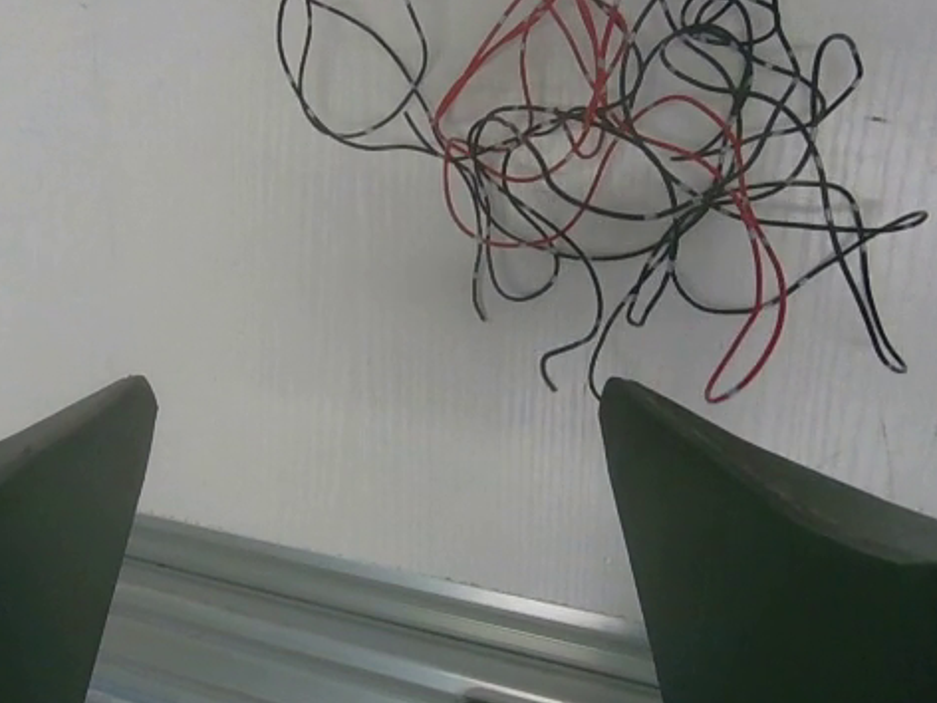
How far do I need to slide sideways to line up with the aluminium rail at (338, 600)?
Left by 0.6 in.

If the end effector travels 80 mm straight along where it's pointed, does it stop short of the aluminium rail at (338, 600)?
No.

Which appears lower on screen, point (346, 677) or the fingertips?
Point (346, 677).

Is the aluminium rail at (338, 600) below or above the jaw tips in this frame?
Below.

